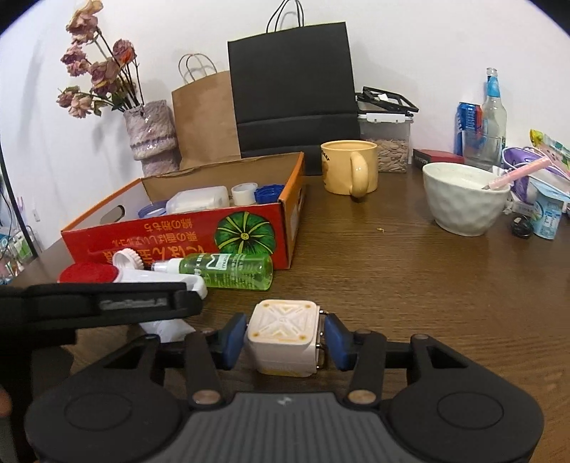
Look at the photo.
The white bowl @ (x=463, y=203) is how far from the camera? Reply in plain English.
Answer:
It's 23.9 cm away.
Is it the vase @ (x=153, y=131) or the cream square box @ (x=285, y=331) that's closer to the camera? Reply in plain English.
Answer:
The cream square box is the nearer one.
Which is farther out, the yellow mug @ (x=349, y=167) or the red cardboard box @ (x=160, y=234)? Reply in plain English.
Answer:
My answer is the yellow mug.
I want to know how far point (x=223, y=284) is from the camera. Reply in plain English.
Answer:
Around 24.0 cm.
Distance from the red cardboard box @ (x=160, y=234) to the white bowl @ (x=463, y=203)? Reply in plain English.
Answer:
approx 32.8 cm
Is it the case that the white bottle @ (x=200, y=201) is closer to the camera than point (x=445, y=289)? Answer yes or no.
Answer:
no
